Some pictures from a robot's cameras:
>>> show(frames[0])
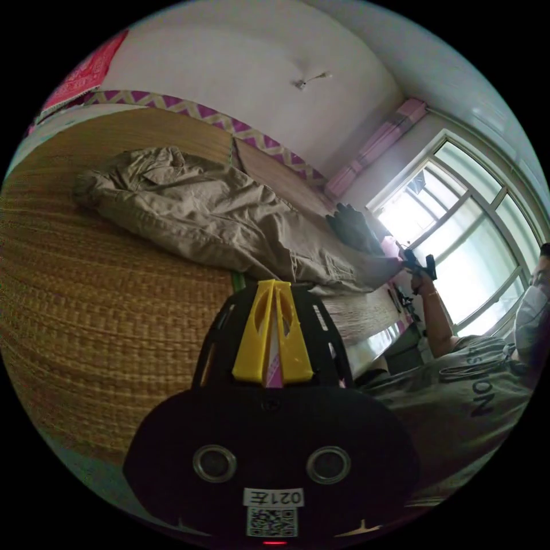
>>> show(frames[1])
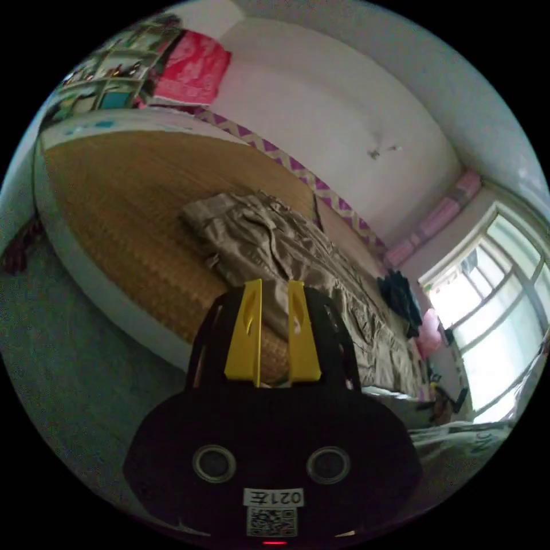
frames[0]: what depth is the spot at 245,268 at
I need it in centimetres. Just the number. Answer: 30.0
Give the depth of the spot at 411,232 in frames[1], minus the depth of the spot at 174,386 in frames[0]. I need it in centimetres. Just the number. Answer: 176.9
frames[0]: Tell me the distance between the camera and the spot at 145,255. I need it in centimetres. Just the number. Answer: 20.4
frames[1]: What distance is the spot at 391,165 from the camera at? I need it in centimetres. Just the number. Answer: 145.1
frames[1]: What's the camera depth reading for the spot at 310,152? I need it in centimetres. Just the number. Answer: 157.9
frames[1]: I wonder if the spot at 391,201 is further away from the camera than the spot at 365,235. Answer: No.
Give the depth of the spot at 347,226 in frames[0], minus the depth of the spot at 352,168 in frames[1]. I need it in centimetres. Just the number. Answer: -73.4
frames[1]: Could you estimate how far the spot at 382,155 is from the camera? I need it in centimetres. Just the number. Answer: 140.8
